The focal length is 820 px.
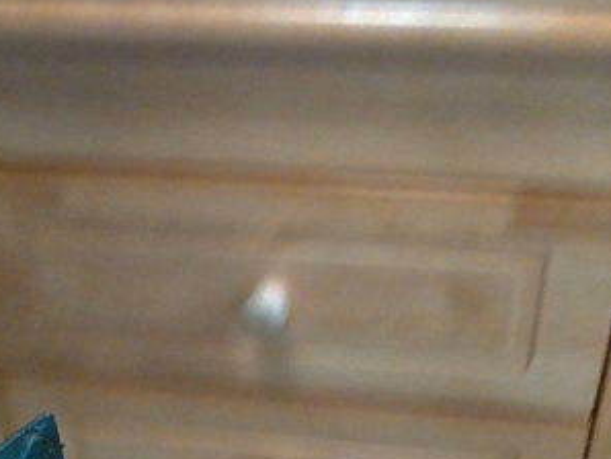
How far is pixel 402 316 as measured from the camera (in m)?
0.448

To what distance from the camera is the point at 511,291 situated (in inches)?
16.92

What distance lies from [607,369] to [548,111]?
0.525 ft

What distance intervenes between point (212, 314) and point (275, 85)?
14.7 cm

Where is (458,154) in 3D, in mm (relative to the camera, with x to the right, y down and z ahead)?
(74, -36, 395)

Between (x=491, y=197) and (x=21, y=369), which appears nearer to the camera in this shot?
(x=491, y=197)

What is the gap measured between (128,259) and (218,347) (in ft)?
0.246

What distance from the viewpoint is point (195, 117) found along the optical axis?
1.328ft

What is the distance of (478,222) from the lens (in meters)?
0.411

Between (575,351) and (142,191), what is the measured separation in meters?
0.250

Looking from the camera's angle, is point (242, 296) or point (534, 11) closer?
point (534, 11)

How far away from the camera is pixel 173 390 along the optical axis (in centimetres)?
50.6

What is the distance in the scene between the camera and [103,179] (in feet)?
1.421

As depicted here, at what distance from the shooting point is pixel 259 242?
1.438 feet

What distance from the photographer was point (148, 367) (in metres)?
0.499

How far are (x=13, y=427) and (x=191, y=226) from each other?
220mm

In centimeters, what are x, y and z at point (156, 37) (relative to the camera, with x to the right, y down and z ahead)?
(-6.8, -8.8, 37.6)

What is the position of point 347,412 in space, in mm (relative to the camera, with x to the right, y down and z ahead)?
(25, 112, 493)

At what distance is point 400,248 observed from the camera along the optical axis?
42.6 centimetres

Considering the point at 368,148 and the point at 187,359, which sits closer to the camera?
the point at 368,148

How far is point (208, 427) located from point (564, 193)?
267 millimetres
